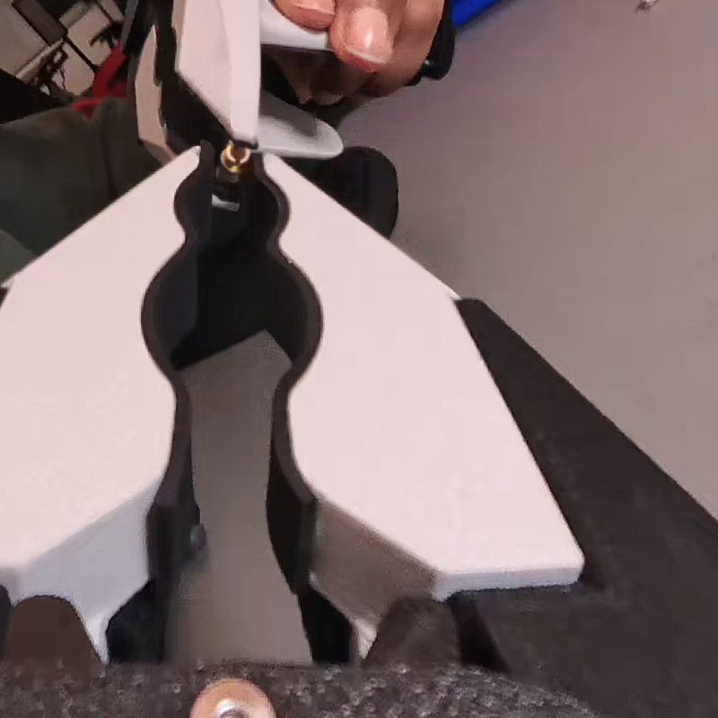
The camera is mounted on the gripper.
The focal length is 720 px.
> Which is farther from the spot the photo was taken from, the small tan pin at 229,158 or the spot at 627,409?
the spot at 627,409
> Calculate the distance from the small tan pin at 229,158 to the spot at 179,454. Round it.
7 cm
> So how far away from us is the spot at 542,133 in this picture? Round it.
35 cm
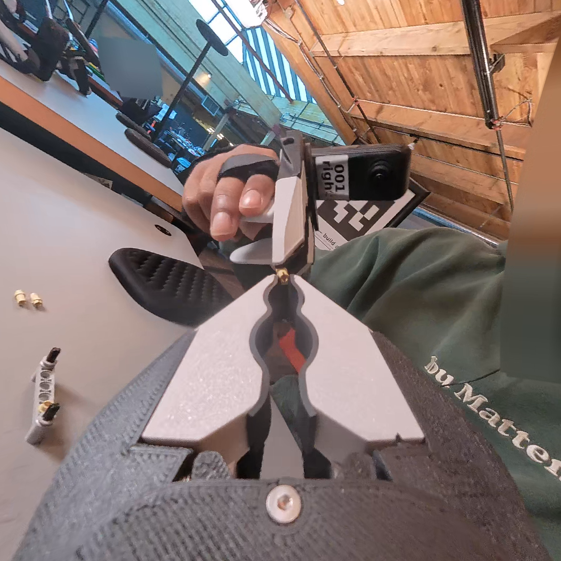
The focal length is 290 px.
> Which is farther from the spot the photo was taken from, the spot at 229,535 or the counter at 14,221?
the counter at 14,221
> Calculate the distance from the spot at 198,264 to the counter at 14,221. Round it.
28 cm
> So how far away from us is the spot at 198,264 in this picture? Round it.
55 cm
